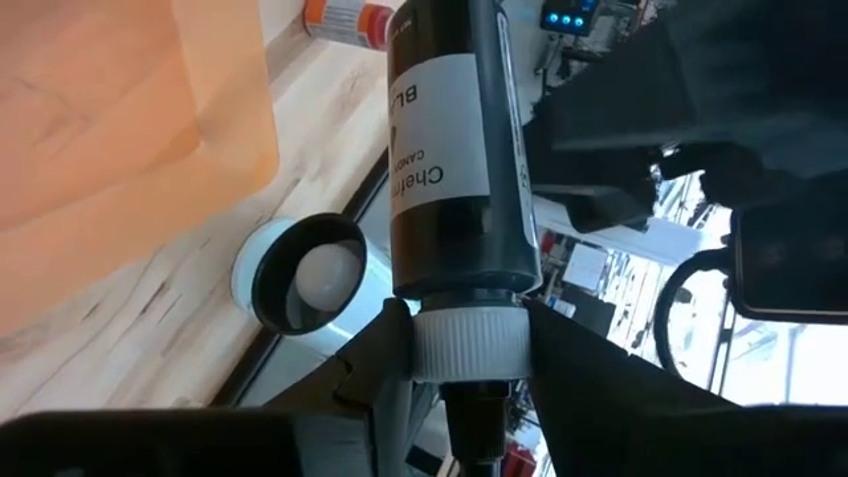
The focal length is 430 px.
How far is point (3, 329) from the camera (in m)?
0.190
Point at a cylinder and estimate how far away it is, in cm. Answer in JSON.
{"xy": [464, 224], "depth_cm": 9.5}
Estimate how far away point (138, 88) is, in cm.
27.3
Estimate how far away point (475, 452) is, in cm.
8.9
